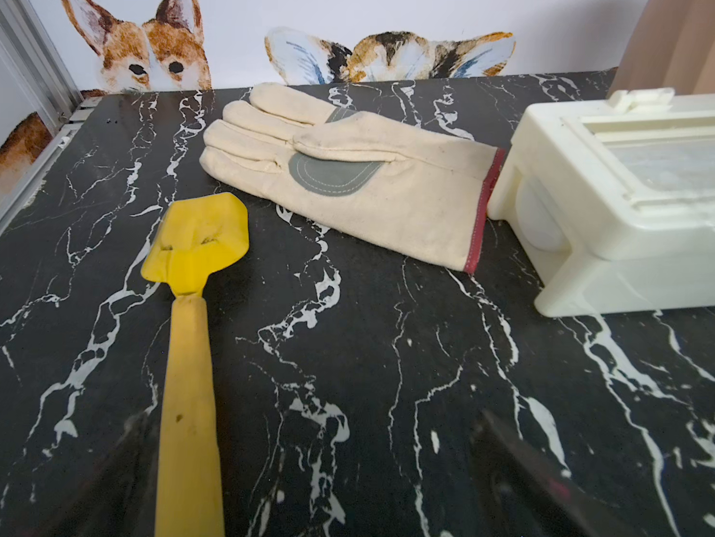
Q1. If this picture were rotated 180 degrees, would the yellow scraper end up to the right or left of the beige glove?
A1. right

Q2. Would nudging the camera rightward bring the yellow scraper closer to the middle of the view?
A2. no

